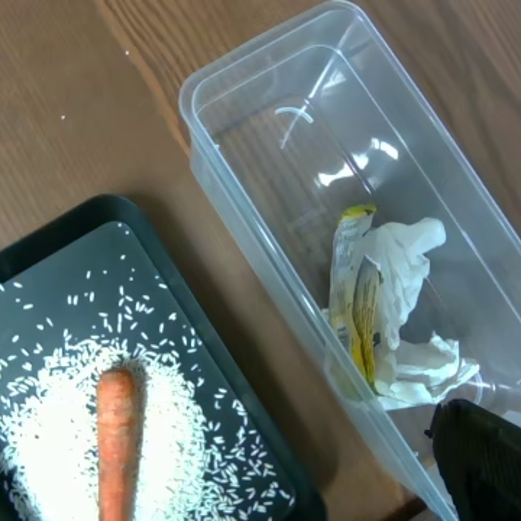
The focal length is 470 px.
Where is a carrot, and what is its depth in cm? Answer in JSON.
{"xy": [117, 414], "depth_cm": 31.1}
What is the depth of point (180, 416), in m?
0.336
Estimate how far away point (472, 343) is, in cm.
35.9
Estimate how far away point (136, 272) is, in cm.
34.6
